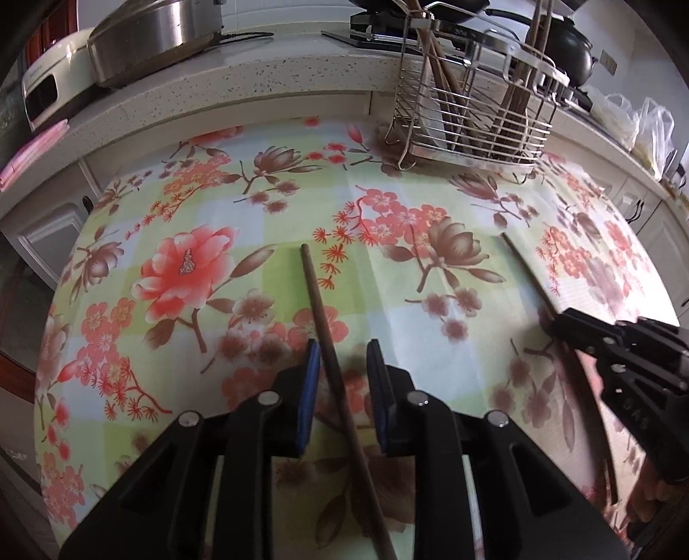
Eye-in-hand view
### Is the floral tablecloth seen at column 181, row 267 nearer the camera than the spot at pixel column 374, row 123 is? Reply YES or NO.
YES.

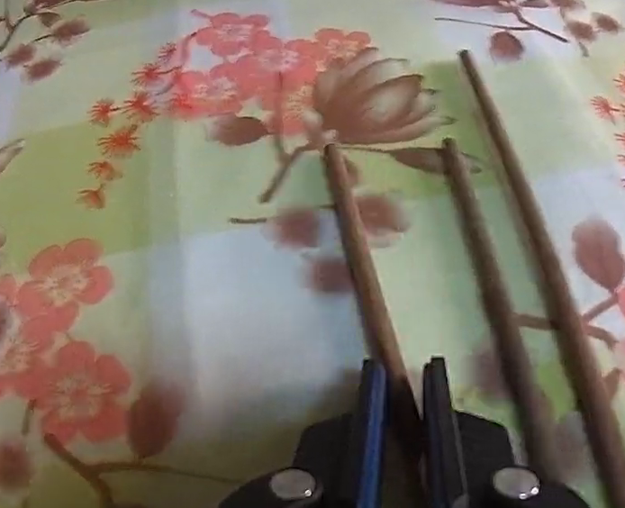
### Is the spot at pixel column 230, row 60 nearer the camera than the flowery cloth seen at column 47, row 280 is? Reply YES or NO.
NO.

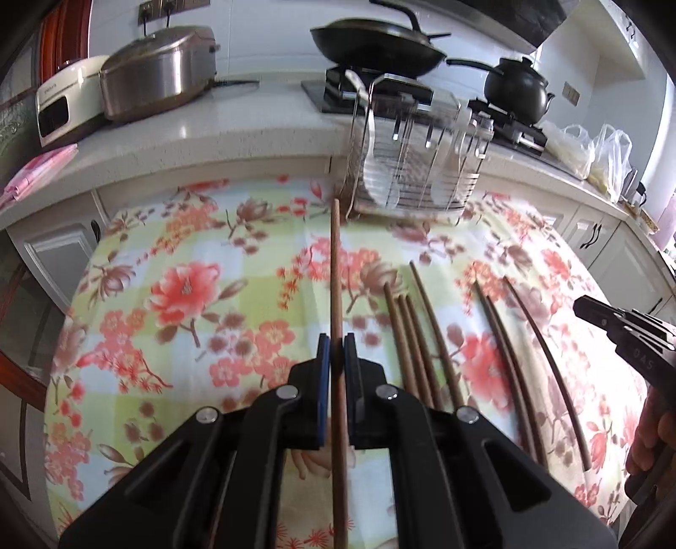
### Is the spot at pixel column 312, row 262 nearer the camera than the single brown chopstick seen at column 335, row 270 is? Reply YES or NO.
NO.

